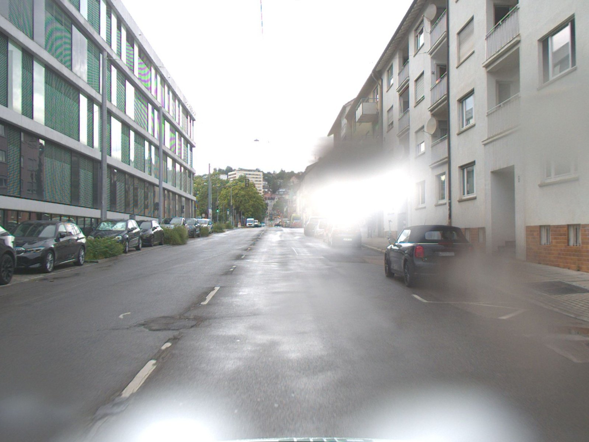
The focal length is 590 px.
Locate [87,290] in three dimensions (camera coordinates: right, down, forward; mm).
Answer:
(-4450, 1419, 12752)

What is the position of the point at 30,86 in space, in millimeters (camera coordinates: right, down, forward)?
(-12576, -6132, 28307)

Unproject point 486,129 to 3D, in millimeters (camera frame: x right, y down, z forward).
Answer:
(7196, -3247, 22232)

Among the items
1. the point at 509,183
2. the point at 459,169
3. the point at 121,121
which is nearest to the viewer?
the point at 509,183

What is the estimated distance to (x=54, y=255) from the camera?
17520 millimetres

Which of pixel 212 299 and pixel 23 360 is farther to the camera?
pixel 212 299

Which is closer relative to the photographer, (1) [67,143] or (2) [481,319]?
(2) [481,319]

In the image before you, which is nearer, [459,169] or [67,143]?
[459,169]

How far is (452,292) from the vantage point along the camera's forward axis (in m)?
13.3

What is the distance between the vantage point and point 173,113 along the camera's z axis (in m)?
67.8

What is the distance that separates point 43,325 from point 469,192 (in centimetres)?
1968

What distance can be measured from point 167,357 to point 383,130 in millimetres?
38412

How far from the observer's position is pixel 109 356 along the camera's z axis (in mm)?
6512

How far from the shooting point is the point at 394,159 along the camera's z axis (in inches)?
1549

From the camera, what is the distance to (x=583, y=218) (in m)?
15.3

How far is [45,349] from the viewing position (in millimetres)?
7036

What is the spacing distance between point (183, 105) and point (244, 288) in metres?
63.7

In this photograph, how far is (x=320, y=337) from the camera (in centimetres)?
768

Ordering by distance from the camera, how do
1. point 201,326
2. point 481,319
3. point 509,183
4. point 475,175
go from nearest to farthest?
point 201,326 → point 481,319 → point 509,183 → point 475,175

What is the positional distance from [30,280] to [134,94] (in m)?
36.5

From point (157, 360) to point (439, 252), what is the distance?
8811 mm

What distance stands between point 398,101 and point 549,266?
23540mm

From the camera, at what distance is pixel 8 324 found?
8835 millimetres
